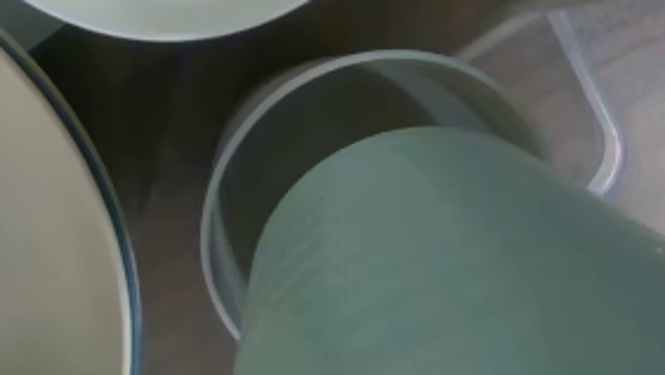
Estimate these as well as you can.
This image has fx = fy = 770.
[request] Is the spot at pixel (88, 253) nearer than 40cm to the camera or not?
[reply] Yes.
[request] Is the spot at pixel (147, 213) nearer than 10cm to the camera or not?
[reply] No.
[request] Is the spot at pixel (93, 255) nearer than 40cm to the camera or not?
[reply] Yes.
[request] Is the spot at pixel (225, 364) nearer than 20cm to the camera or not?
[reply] No.
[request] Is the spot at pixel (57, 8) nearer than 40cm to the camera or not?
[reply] Yes.
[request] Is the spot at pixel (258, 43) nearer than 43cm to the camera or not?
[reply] Yes.
